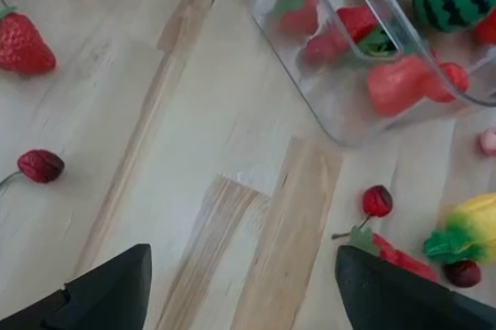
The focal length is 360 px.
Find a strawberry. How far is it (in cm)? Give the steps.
Pixel: (21, 53)
Edge pixels: (19, 72), (31, 22)
Apparent size = √((31 − 19)² + (72 − 22)²) = 51 px
Actual size ≈ 2.9 cm
Distance = focal length × actual size / apparent size = 360 × 2.9 / 51 = 20.5 cm
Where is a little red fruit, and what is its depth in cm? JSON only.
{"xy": [462, 271], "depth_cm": 25.7}
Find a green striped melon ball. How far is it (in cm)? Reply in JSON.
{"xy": [452, 12], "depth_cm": 27.9}
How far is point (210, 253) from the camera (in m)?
0.230
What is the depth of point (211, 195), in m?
0.236
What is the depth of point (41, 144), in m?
0.214
